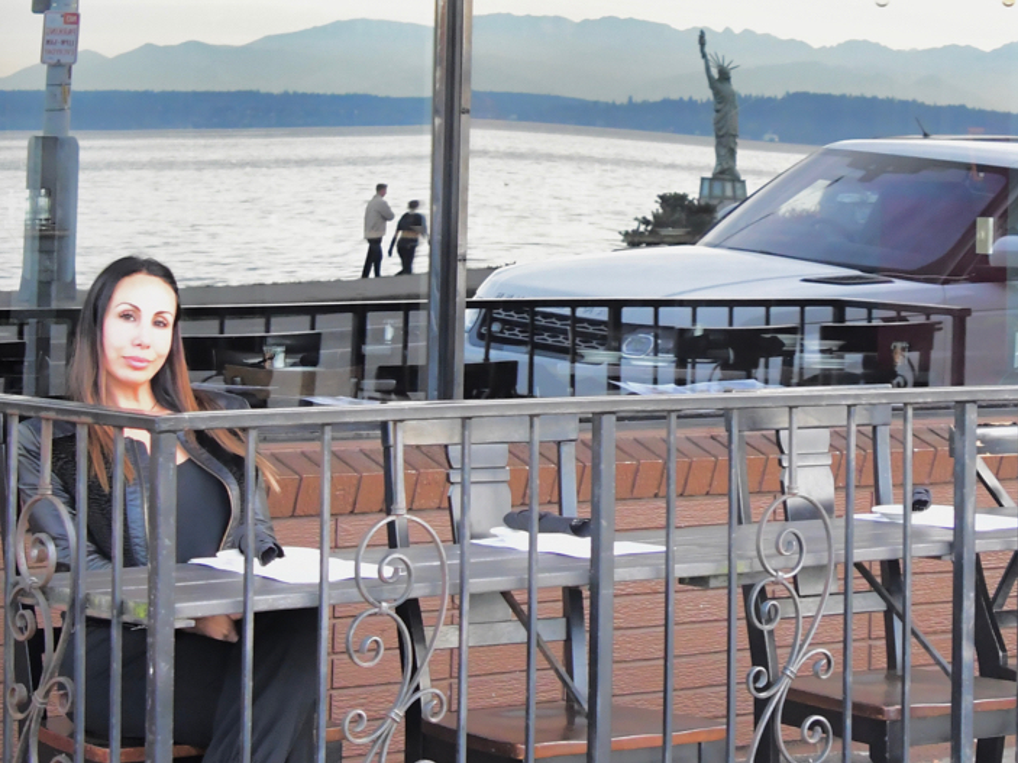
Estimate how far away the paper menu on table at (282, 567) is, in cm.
425.0
